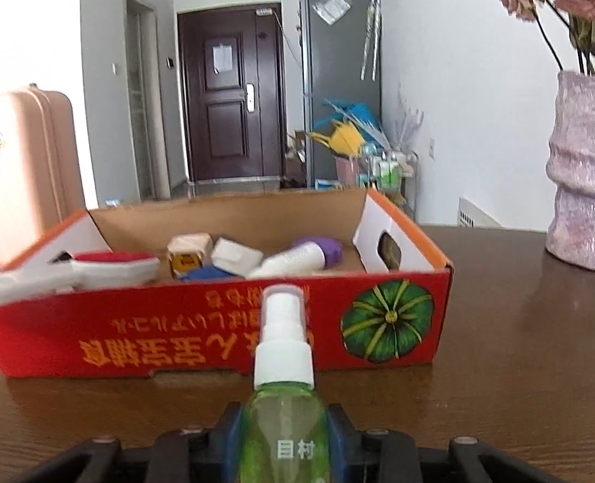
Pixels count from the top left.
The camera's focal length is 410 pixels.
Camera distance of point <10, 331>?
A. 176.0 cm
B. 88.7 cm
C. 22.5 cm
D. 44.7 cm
C.
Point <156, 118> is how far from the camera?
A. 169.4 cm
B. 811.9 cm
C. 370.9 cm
C.
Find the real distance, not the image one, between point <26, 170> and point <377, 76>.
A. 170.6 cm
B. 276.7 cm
B.
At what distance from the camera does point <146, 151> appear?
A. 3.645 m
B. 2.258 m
A.
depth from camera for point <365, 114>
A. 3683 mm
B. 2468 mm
B.
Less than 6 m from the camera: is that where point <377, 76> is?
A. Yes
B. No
A.
